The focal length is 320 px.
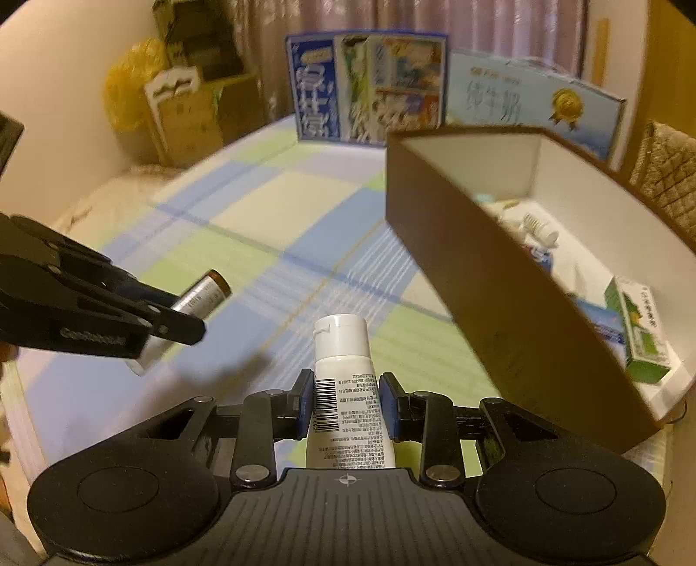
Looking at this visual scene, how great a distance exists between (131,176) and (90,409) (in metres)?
1.54

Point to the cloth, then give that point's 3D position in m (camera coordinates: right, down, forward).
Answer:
[244, 243], at (-0.126, -0.070, 0.380)

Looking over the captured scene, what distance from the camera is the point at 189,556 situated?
0.03 metres

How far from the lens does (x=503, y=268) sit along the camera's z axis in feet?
0.63

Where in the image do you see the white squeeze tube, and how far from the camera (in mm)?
(346, 391), 129 mm

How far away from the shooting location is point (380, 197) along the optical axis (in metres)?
0.43

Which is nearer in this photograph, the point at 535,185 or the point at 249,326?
the point at 249,326

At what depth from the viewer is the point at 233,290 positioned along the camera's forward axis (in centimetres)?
32.7

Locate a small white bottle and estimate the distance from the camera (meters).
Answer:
(540, 226), 0.338 meters

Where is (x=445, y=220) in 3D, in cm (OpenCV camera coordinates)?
(7.9, -6.4, 24.8)

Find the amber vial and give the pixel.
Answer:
(205, 298)

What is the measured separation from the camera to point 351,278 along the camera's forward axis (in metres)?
0.33

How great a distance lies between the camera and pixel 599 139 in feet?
0.93

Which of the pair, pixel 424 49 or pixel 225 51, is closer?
pixel 424 49

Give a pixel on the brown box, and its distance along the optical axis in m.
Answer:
[501, 296], 0.201 m

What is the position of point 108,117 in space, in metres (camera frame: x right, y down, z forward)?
(-1.195, -0.916, 1.098)

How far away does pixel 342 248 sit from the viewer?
0.36m

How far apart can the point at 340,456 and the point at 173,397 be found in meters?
0.20

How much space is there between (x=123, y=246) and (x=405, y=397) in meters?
0.48

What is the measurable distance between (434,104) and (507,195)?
7.69 inches

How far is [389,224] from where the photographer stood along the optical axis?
1.251 ft

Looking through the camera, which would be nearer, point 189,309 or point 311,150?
point 189,309
